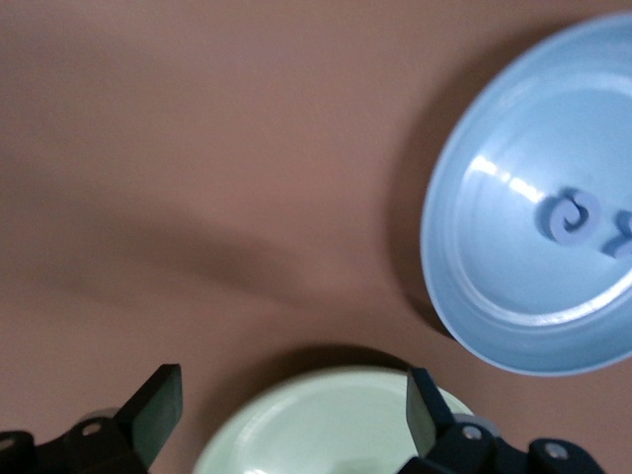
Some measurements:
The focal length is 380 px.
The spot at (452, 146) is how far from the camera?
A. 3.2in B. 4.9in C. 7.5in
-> C. 7.5in
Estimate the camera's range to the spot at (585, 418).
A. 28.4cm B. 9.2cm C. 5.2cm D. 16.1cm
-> A. 28.4cm
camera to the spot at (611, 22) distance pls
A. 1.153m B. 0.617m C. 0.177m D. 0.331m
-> C. 0.177m
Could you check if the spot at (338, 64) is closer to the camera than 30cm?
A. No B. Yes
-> B. Yes
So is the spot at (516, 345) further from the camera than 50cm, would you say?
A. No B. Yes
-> A. No
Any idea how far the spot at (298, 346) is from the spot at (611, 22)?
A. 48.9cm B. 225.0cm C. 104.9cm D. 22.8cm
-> D. 22.8cm
